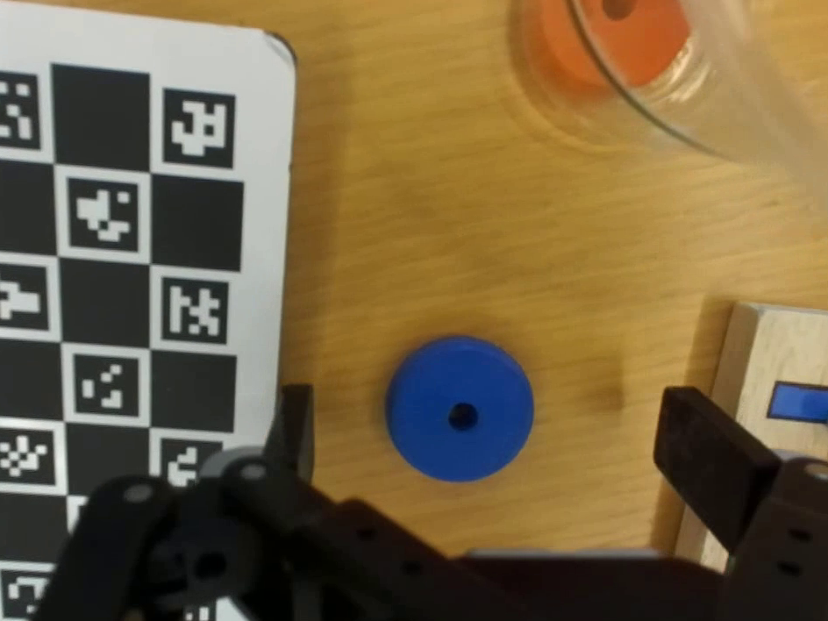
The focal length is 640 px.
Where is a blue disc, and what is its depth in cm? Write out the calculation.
Position in the image: (461, 365)
Endpoints: (385, 408), (534, 408)
Span in pixels = 534 - 385 = 149 px
True span ≈ 3.8 cm
Depth = focal length × true span / span in pixels = 640 × 3.8 / 149 = 16.3 cm
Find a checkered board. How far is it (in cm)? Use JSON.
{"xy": [106, 385], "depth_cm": 15.1}
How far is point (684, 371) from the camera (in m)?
0.173
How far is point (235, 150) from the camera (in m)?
0.137
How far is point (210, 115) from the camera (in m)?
0.135
